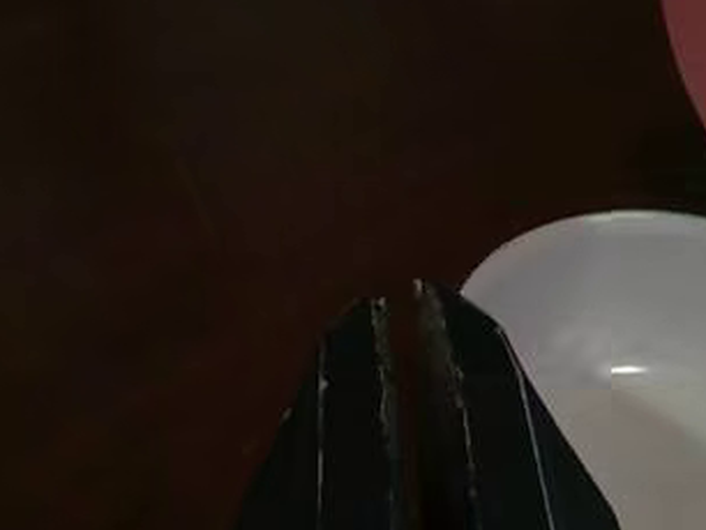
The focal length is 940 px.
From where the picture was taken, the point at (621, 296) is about 32.0 cm away.
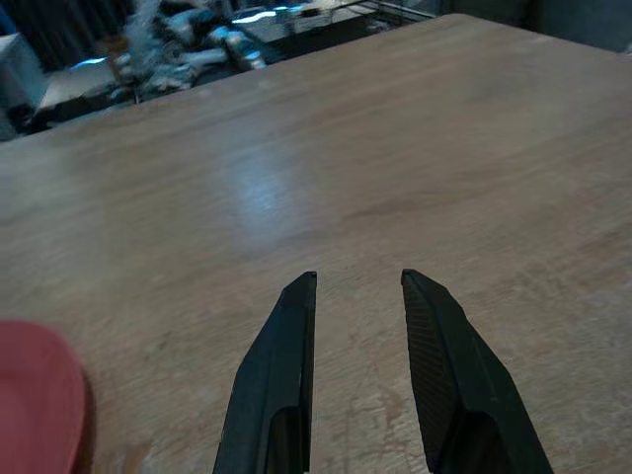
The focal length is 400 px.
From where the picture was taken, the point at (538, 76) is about 40.3 cm away.
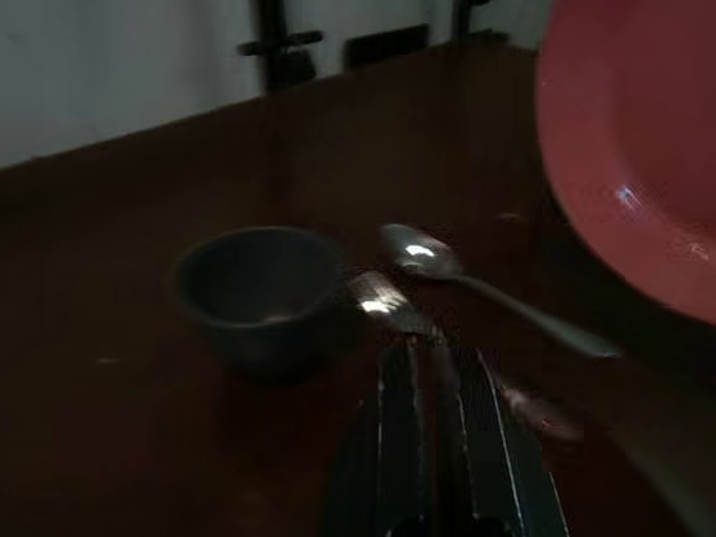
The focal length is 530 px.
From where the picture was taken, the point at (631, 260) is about 24.4 cm away.
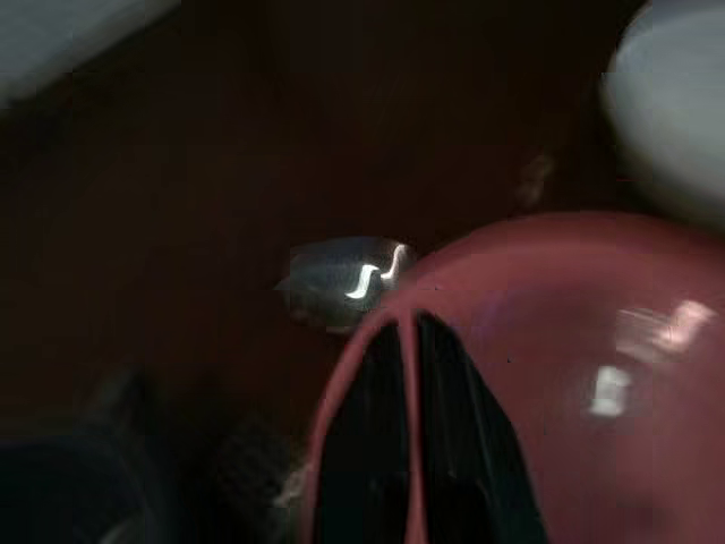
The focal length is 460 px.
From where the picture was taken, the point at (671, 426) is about 15.5 cm away.
